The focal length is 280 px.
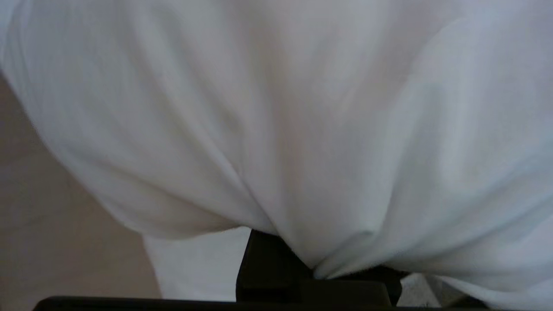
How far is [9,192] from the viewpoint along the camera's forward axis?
86.4 centimetres

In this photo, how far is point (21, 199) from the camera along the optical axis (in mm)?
866

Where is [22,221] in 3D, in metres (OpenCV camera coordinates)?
(-0.788, 0.190, 0.861)

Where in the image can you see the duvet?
(276, 121)

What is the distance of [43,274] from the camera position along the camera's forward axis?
0.855 metres

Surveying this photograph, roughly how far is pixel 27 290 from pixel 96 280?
0.669ft

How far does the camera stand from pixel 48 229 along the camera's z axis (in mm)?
865

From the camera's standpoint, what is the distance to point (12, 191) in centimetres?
86.5

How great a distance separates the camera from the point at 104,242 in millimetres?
871

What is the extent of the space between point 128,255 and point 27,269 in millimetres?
304

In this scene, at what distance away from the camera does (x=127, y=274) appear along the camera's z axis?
858 millimetres

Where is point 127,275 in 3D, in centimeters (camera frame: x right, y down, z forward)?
(-46.1, 35.4, 85.8)

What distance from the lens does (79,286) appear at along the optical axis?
2.811ft

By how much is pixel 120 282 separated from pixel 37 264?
260mm
